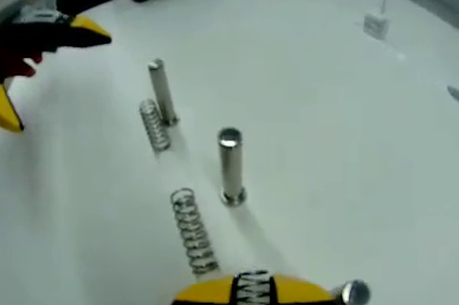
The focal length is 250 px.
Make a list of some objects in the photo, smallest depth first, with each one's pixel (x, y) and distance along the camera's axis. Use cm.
1. silver metal pin: [230, 140]; 11.5 cm
2. silver metal pin: [156, 69]; 15.5 cm
3. white power adapter: [375, 25]; 32.2 cm

